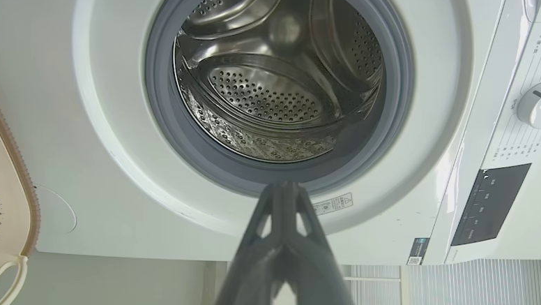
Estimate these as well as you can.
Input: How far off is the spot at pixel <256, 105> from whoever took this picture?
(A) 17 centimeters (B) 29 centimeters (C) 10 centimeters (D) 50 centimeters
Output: (D)
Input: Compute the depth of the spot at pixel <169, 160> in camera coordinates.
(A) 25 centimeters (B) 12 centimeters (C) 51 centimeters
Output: (C)
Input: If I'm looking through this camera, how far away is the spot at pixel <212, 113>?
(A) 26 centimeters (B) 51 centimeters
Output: (B)
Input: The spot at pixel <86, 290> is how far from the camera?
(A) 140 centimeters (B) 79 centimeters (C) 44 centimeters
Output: (B)
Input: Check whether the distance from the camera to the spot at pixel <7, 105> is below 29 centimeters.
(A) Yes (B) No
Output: (B)
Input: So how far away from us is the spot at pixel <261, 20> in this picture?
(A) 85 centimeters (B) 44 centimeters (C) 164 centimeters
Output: (B)
